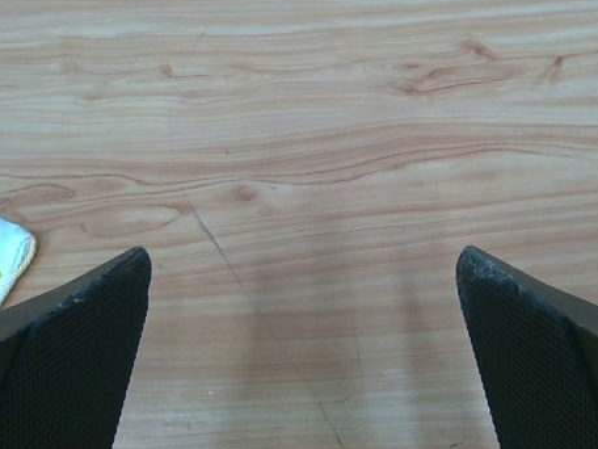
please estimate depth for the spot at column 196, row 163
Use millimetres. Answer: The camera is 237 mm from the spot at column 196, row 163.
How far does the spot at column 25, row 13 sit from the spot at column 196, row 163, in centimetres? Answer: Close to 14.4 cm.
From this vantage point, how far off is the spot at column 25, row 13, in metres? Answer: Approximately 0.278 m.
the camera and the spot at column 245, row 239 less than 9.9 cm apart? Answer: no
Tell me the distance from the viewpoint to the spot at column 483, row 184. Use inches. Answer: I'd estimate 8.9 in.
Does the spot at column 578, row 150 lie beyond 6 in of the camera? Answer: yes
